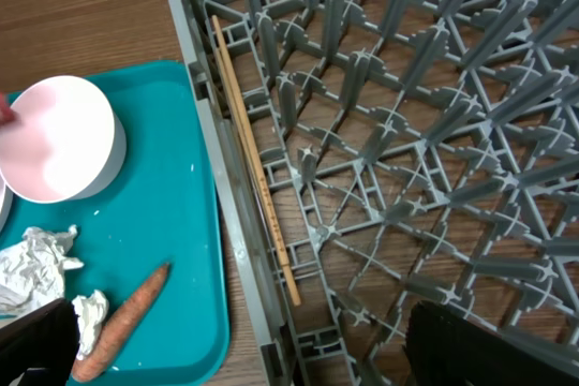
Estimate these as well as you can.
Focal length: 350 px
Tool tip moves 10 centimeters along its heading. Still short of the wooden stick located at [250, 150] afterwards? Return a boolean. true
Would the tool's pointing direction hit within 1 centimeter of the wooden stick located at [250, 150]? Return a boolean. false
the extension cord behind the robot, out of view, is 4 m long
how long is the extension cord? 4 m
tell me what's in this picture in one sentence a teal tray with a carrot, some crumpled white paper and a white cup with a pinkish inside sits beside a grey plastic rack with a thin wooden stick in it, all on a wooden surface.
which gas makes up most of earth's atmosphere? nitrogen
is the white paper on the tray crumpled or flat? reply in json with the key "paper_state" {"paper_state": "crumpled"}
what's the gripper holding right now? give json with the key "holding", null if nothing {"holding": null}
